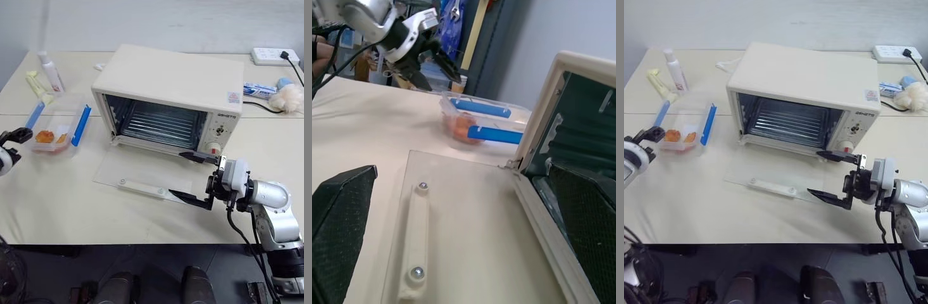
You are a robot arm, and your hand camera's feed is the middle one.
Depth of pixel (350, 217) from the viewer, in millimetres? 75 mm
In this picture, how far from the camera is pixel (387, 186), in millimetres? 297 mm
Tell me if the container at (481, 123) is farther away than pixel (475, 24). Write 1 for yes and 0 for no. 0
For the log: distance between pixel (387, 186) and the container at (481, 123), in millimetres? 195 mm
In the actual world, pixel (334, 228) is how far from pixel (475, 24), in millimetres? 1079 mm
